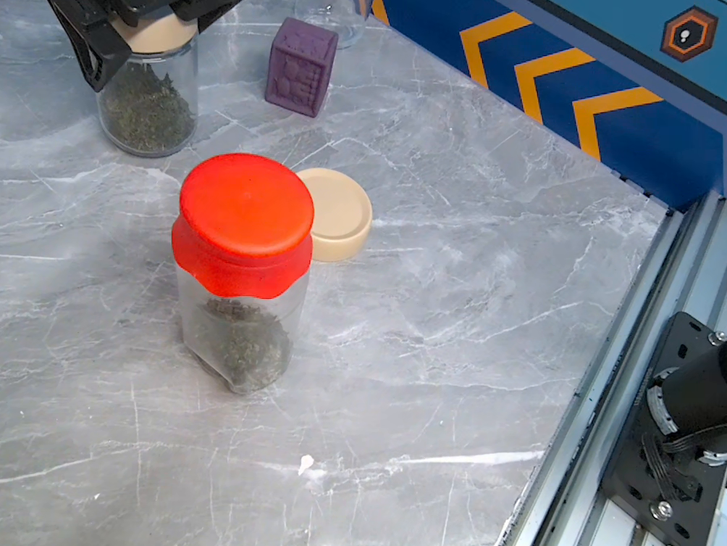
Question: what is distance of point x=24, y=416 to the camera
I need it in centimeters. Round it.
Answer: I'd estimate 27 cm.

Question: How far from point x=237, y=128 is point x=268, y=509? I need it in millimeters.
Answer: Somewhere around 326 mm.

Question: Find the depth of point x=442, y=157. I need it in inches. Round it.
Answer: It's 20 in away.

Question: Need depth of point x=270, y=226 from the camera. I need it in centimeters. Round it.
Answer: Its depth is about 23 cm.

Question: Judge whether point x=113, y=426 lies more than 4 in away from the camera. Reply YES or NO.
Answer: YES

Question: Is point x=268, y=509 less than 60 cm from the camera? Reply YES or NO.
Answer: YES

